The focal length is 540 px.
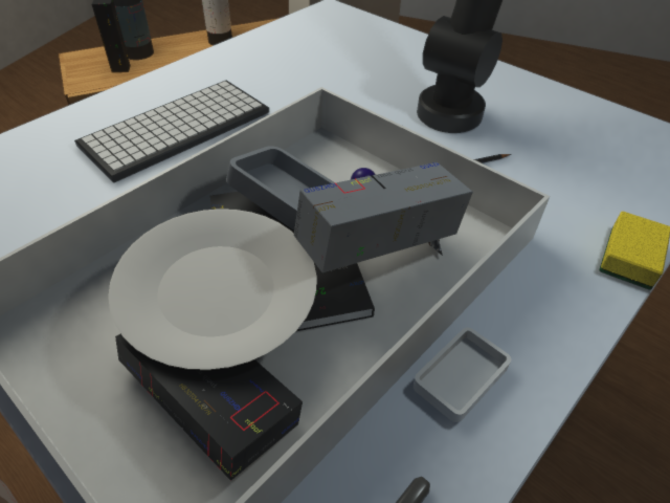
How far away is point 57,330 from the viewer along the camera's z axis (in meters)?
0.61

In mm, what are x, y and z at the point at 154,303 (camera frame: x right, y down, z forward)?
(-197, 57, 581)

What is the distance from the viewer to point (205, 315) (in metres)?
0.58

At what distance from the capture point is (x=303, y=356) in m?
0.60

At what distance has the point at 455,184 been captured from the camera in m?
0.66

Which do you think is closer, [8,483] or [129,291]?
[129,291]

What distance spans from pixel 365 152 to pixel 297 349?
1.284 feet

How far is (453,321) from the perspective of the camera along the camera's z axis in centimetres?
64.2

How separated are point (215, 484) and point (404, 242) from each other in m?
0.34

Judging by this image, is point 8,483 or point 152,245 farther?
point 8,483

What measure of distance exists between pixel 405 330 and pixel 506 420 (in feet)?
0.47

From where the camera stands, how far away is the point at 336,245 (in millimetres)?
582

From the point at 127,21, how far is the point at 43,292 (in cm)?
111.5

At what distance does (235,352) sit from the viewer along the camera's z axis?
536 millimetres

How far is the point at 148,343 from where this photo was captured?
534 millimetres

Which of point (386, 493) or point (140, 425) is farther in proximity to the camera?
point (140, 425)

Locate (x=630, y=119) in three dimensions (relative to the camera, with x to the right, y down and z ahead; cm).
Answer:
(52.2, -23.2, 96.2)
